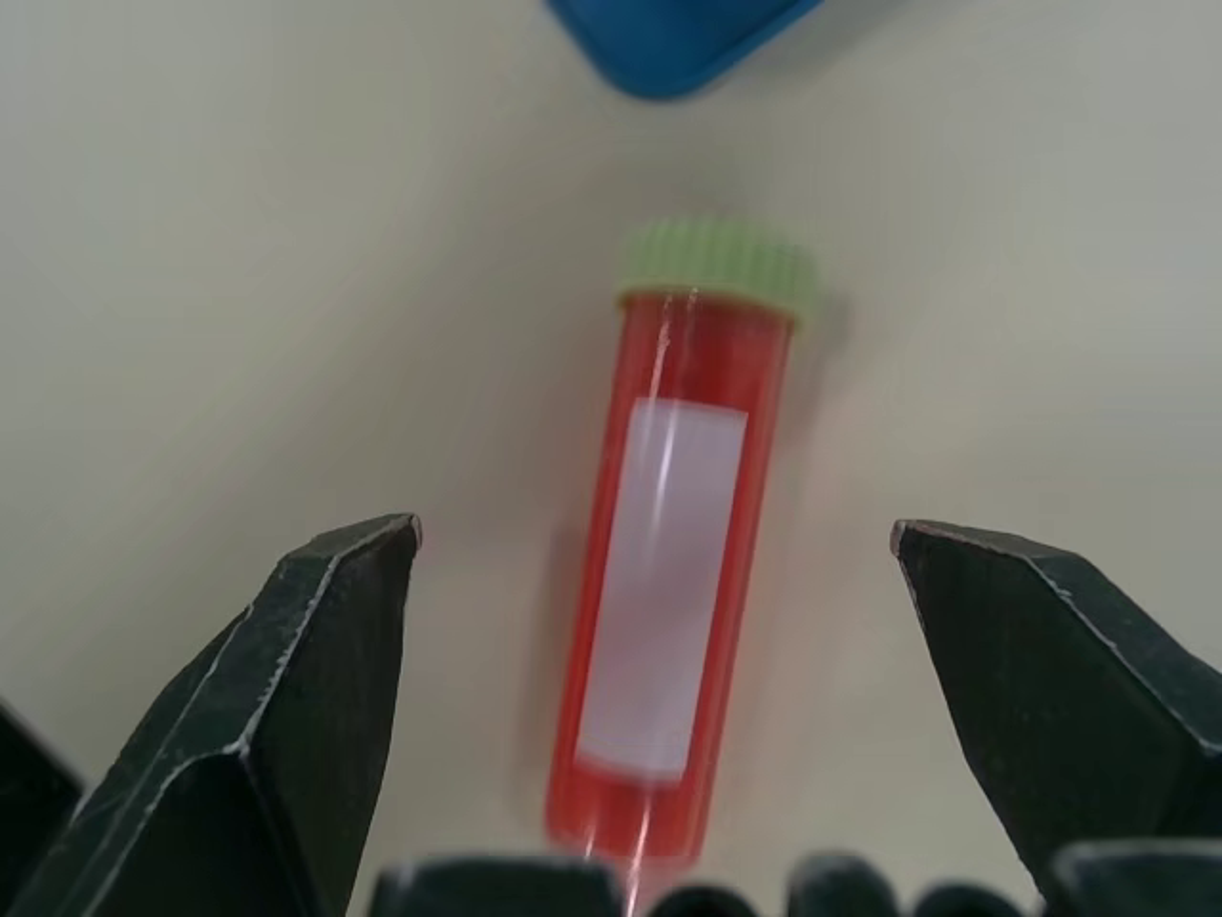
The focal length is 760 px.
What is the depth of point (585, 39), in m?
0.151
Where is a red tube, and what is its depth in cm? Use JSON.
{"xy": [701, 358], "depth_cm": 12.4}
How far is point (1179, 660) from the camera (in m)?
0.063
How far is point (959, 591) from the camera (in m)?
0.087
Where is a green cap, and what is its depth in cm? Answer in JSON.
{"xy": [711, 256], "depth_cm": 12.1}
